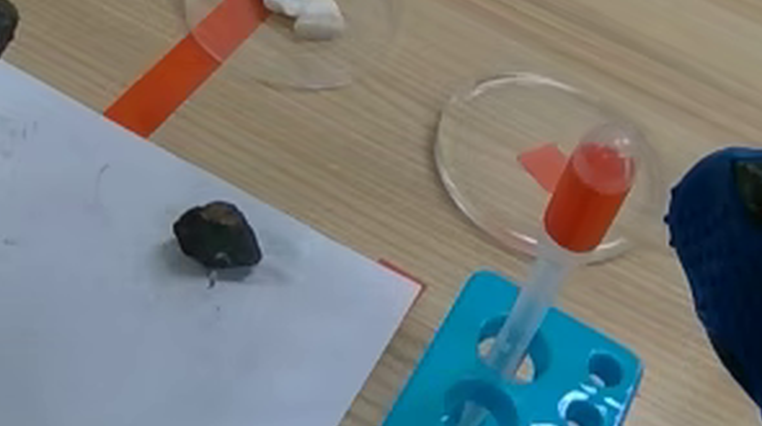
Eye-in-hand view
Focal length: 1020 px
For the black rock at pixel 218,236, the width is 2.2 centimetres.
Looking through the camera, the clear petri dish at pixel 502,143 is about 40.1 centimetres away.
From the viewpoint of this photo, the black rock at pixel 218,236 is 32.7 centimetres away.
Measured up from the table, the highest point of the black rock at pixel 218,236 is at 2.0 centimetres.
